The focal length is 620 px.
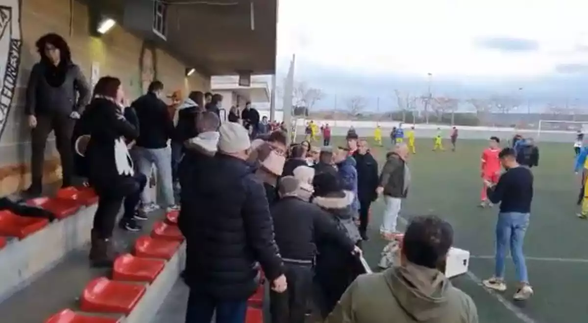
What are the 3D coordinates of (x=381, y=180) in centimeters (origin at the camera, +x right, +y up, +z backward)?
(140, -31, -992)

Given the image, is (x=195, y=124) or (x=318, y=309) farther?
(x=195, y=124)

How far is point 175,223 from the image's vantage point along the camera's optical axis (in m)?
6.83

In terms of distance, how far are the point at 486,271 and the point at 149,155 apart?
182 inches

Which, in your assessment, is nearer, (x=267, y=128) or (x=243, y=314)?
(x=243, y=314)

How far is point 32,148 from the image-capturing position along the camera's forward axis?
6164mm

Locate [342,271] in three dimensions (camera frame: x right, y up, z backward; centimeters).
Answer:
(38, -85, -480)

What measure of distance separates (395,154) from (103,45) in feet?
15.8

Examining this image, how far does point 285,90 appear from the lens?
1529 cm

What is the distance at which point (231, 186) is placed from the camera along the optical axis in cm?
337

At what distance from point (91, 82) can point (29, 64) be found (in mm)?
2237

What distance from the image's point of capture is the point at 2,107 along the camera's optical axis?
6.07 meters

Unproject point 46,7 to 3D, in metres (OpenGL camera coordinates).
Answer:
(-2.78, 1.73, -6.98)

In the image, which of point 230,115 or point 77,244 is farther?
point 230,115

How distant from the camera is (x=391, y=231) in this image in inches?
396

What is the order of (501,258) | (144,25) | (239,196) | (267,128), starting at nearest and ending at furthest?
(239,196) < (501,258) < (144,25) < (267,128)

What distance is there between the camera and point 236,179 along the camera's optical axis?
3.38m

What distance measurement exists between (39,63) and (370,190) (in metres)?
5.51

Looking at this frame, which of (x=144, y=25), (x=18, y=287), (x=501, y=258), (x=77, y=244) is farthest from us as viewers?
(x=144, y=25)

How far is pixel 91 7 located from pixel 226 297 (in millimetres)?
6401

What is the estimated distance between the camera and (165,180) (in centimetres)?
747

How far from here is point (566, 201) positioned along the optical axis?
16.2m

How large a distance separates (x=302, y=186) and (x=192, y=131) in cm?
298
